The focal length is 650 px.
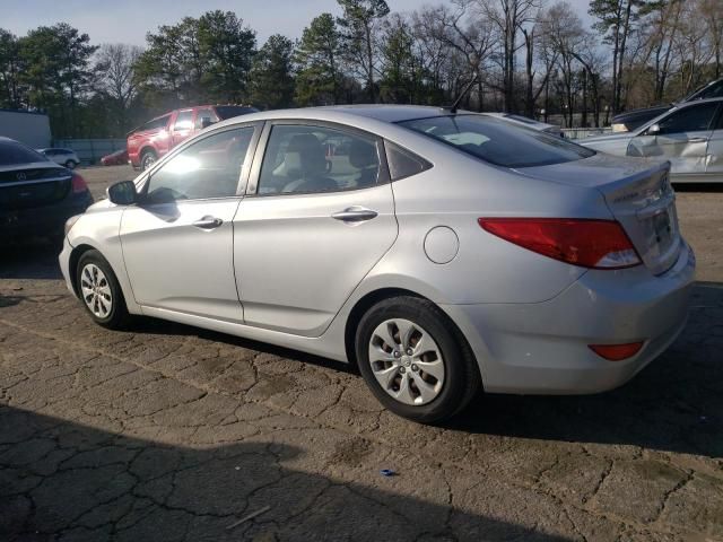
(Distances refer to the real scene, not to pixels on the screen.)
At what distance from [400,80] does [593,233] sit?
58.3 meters

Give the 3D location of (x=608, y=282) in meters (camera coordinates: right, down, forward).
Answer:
(1.03, 0.05, 2.70)

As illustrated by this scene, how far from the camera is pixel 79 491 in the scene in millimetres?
2801

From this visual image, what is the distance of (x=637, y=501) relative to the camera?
2543mm

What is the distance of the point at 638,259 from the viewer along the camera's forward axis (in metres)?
2.82

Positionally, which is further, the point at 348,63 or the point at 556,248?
the point at 348,63

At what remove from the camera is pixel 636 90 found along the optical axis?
53.7 m

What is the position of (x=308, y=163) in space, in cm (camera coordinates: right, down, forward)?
(-30, -61, 365)

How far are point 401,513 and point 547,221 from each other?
1338 millimetres

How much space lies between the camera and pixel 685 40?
4412cm

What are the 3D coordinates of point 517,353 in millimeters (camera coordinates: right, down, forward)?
(688, 365, 2838)

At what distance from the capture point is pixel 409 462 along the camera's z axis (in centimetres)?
291

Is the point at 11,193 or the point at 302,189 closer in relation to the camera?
the point at 302,189

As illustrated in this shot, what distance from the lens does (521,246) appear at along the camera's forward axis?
2.77 metres

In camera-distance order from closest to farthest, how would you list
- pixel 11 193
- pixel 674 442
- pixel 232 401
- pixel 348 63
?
pixel 674 442 < pixel 232 401 < pixel 11 193 < pixel 348 63

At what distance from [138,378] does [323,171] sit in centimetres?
174

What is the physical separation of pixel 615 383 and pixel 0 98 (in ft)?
263

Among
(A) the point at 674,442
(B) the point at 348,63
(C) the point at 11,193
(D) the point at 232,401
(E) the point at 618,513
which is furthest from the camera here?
(B) the point at 348,63

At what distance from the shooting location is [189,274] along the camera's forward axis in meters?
4.10

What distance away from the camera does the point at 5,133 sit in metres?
46.0

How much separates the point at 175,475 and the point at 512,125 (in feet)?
9.20

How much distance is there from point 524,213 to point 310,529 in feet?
5.13

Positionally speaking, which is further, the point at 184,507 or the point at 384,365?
the point at 384,365
